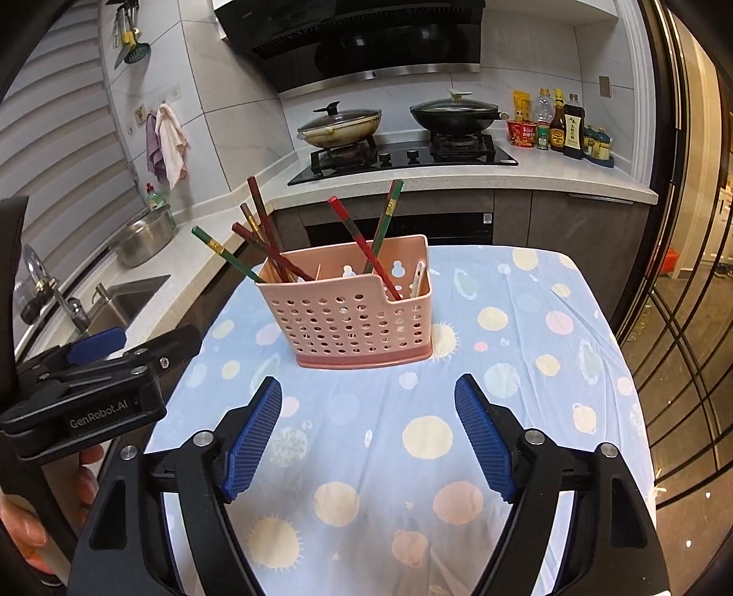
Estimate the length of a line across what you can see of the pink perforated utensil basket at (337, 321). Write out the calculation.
Physical span ≈ 17.7 cm
Edge pixels: (273, 315), (431, 297)
Span in pixels = sqrt((431 - 273)^2 + (315 - 297)^2) = 159 px
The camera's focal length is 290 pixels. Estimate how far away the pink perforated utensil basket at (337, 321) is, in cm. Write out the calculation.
Distance from the camera = focal length * physical span / span in pixels = 290 * 17.7 / 159 = 32.3 cm
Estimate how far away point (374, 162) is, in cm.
87.8
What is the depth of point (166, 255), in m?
0.69
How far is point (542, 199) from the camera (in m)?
0.67
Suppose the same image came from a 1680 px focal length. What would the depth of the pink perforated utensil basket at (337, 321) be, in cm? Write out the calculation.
Distance from the camera = focal length * physical span / span in pixels = 1680 * 17.7 / 159 = 187.0 cm
